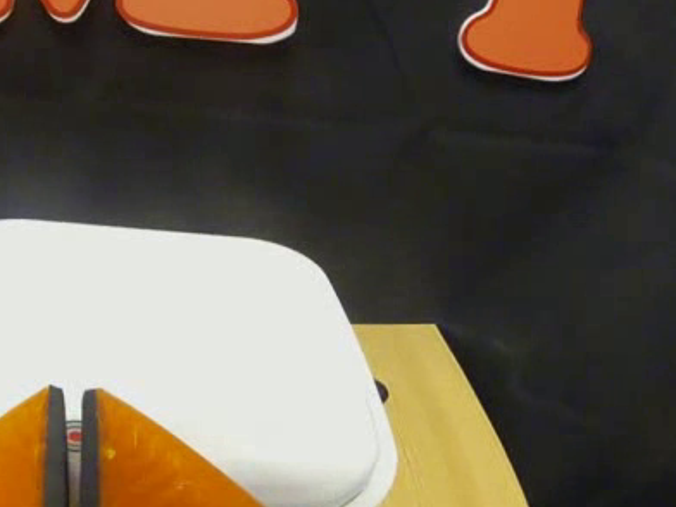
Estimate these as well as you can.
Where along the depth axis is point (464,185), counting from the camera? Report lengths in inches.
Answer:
About 20.9 in
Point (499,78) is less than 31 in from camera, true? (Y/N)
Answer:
Y
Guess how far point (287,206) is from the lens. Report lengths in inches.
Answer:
About 20.0 in
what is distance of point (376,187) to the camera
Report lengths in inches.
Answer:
About 20.1 in
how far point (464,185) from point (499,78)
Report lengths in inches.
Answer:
About 4.6 in
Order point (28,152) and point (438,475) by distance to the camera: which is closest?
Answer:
Point (28,152)
